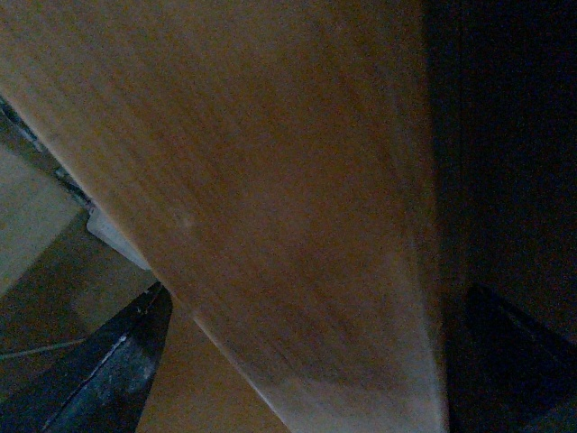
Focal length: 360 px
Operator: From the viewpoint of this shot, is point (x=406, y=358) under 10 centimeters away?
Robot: Yes.
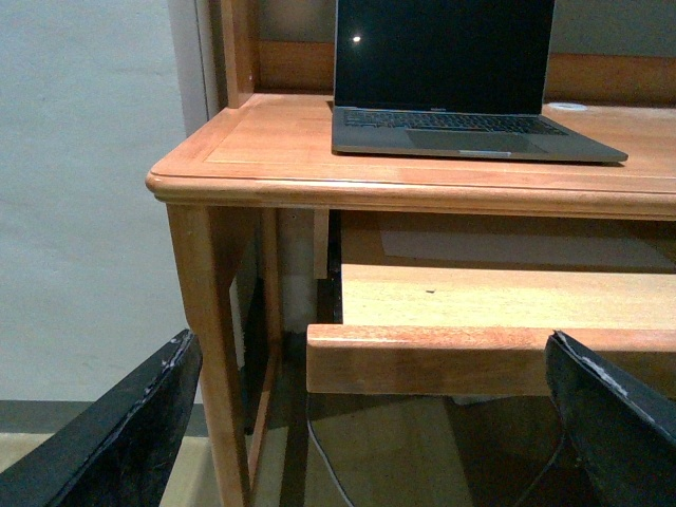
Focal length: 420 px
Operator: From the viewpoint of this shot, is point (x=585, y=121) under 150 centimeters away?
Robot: Yes.
